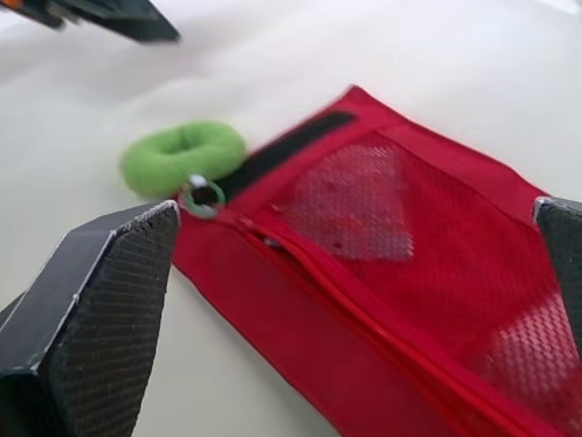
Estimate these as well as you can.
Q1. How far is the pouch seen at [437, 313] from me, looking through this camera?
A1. I'd estimate 24.7 centimeters.

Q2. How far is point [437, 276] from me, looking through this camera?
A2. I'd estimate 25.9 centimeters.

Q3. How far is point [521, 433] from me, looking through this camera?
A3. I'd estimate 20.7 centimeters.

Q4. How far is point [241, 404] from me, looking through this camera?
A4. I'd estimate 23.2 centimeters.

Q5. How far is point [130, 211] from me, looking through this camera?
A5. I'd estimate 9.2 centimeters.

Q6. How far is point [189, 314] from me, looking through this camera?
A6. I'd estimate 26.3 centimeters.

